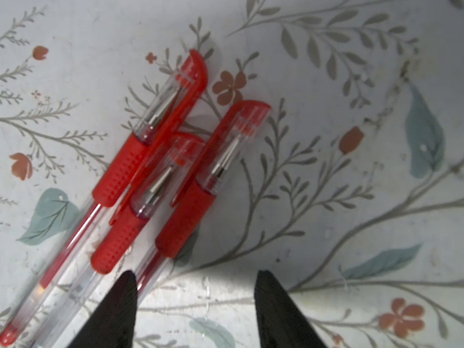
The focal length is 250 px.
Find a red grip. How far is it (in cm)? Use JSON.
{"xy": [197, 200], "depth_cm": 9.6}
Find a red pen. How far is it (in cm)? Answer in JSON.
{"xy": [162, 120], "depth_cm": 9.4}
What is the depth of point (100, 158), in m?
0.107
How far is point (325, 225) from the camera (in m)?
0.097
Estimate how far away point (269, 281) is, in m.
0.095
